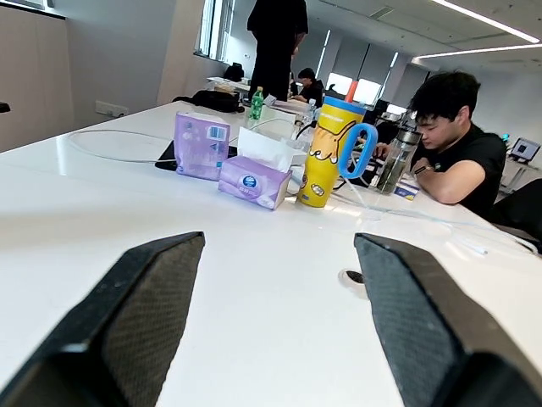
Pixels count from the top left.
How far does the camera sit from pixel (152, 186)? Tell me briefly.
Answer: The camera is 45.3 centimeters from pixel (152, 186).
Which is nearest the camera out of pixel (356, 188) and pixel (361, 257)? Tell me briefly.
Answer: Pixel (361, 257) is the nearer one.
what is distance of pixel (479, 237) to the camera
Tell me briefly.
Answer: Maybe 62.5 centimeters.
Say the depth of pixel (467, 109). Tell me briefly.
Answer: Depth: 90.9 centimeters.
Is pixel (176, 337) nearer to the camera than pixel (467, 136), or the other way round? Tell me briefly.
Answer: It's pixel (176, 337).
